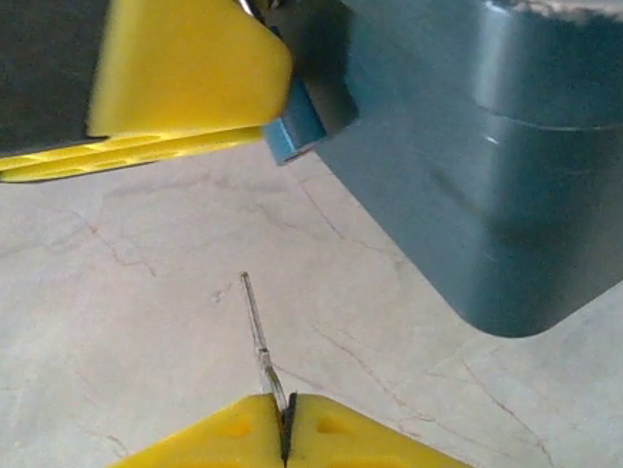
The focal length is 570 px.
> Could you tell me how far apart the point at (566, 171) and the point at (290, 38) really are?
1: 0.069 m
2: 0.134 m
1: 0.069 m
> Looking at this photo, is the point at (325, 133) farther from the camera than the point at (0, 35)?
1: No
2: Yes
2: Yes
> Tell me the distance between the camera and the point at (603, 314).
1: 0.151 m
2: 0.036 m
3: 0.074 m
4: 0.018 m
1: 0.151 m
